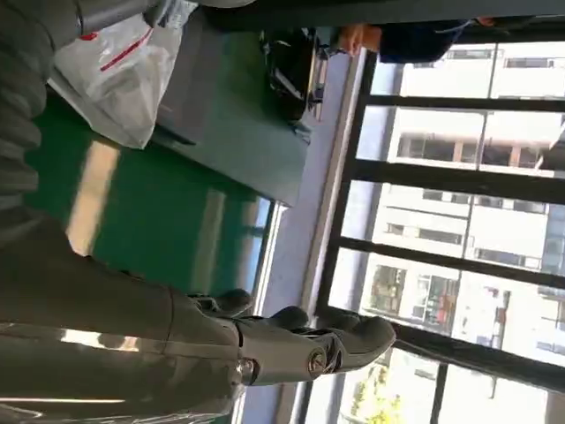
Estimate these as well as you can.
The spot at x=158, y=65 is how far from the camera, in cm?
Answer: ~37.6 centimeters
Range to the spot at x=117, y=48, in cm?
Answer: ~33.1 centimeters
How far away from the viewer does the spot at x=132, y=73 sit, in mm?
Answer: ~354 millimeters
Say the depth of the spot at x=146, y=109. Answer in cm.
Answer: ~37.5 centimeters
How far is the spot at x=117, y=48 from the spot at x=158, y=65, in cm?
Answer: ~4.9 centimeters
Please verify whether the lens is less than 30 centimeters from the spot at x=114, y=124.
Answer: no
